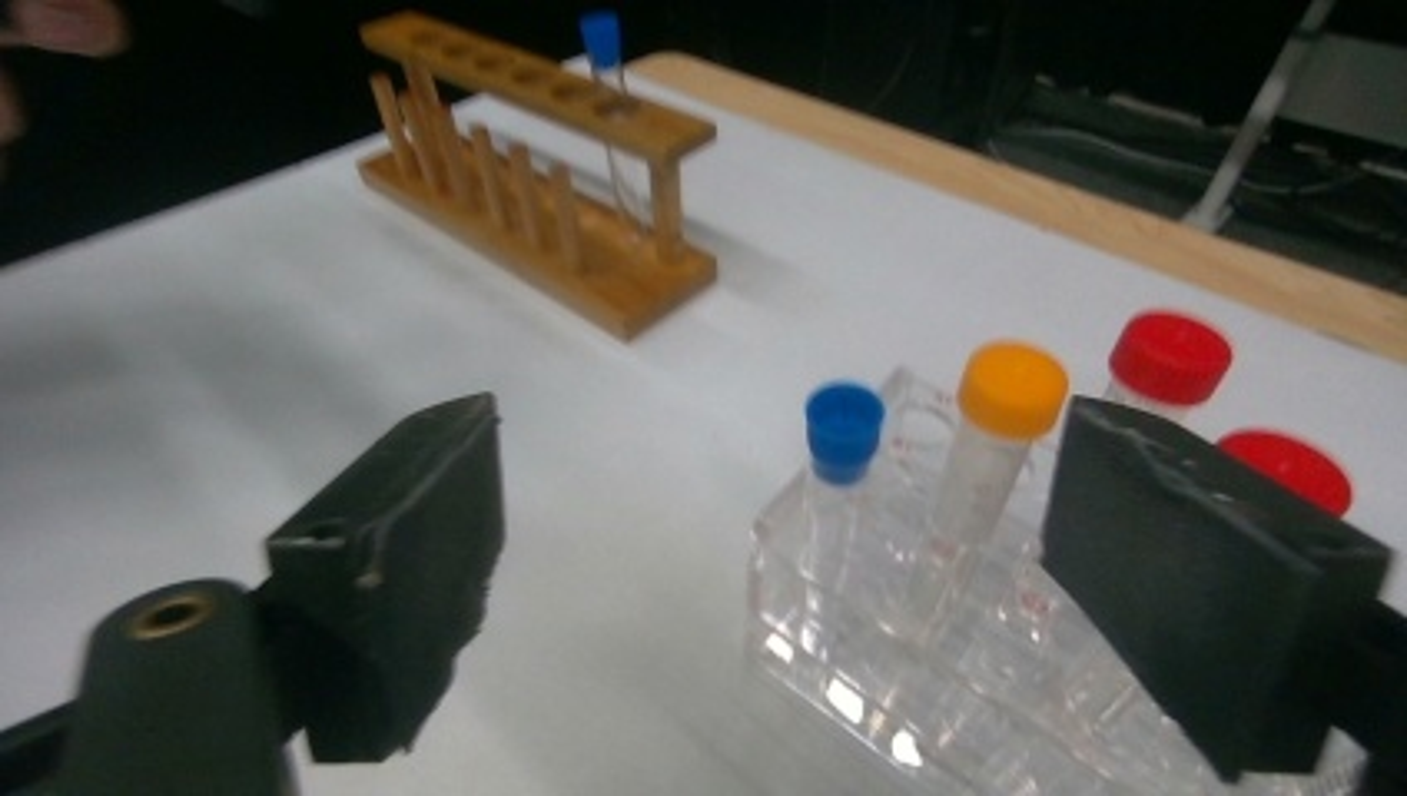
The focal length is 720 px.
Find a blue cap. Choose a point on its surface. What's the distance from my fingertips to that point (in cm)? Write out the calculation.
Where the fingertips would meet: at (759, 439), depth ≈ 11.2 cm
Blue cap: at (841, 406), depth ≈ 15.1 cm
Forward = object depth - fingertip depth = 15.1 - 11.2 = 3.9 cm
Right of the fingertips ≈ 2.0 cm
Down from the fingertips ≈ -0.5 cm
Distance = √(forward² + right² + down²) = √(3.9² + 2.0² + (-0.5)²) = 4.4 cm
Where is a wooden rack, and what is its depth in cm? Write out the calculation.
Location: (618, 266)
Opposite edges: (498, 256), (569, 74)
Size in the image = √((569 - 498)² + (256 - 74)²) = 195 px
True size ≈ 9.7 cm
Distance = focal length × true size / size in the image = 720 × 9.7 / 195 = 35.8 cm
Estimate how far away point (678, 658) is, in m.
0.23
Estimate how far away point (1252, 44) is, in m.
1.68
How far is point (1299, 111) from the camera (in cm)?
133.1
